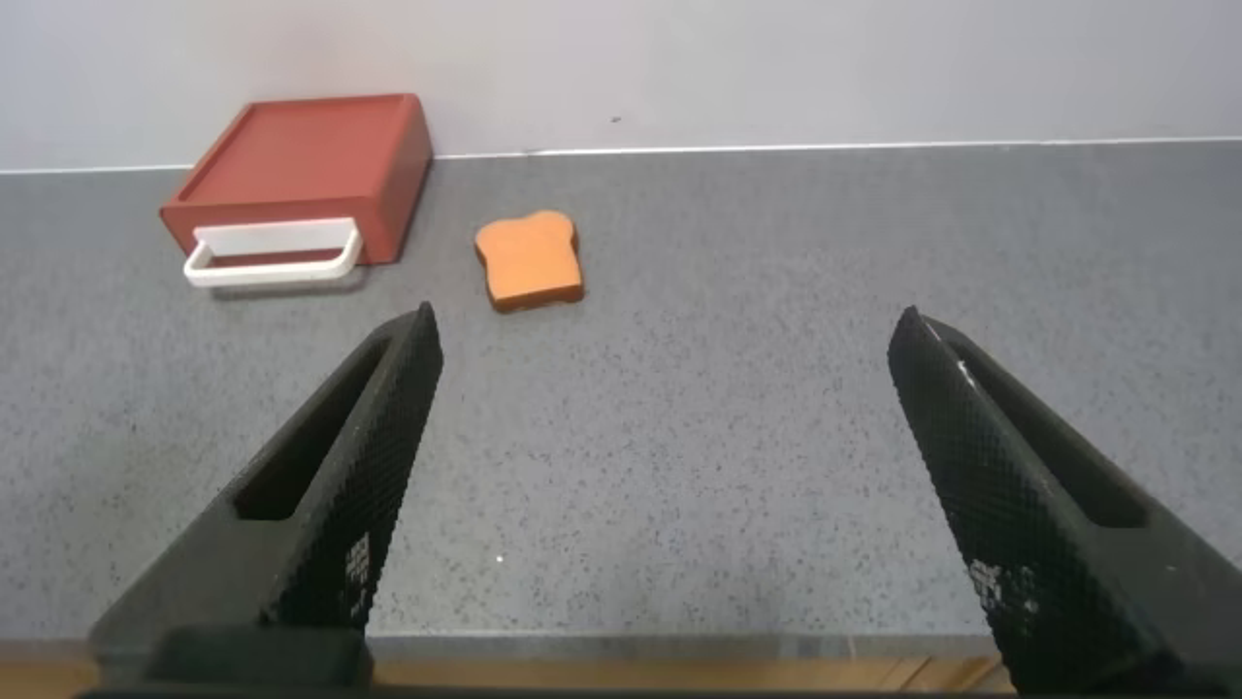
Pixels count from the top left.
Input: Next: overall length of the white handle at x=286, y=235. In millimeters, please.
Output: My estimate is 156mm.
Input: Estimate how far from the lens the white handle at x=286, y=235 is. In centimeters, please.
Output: Close to 57.7cm.
